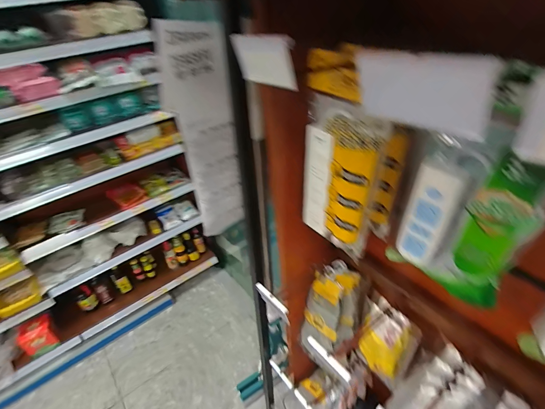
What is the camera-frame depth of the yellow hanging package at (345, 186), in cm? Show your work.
Edge pixels: (380, 121), (350, 257)
Actual span across the view ≈ 20.7 cm
Apparent span = sqrt((380 - 350)^2 + (257 - 121)^2) = 139 px
Focal length ≈ 300 px
Depth = focal length * actual span / apparent span = 300 * 20.7 / 139 = 44.7 cm
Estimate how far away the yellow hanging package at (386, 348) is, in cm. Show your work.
Edge pixels: (365, 307), (416, 352)
Actual span across the view ≈ 14.1 cm
Apparent span = sqrt((416 - 365)^2 + (352 - 307)^2) = 68 px
Depth = focal length * actual span / apparent span = 300 * 14.1 / 68 = 62.2 cm
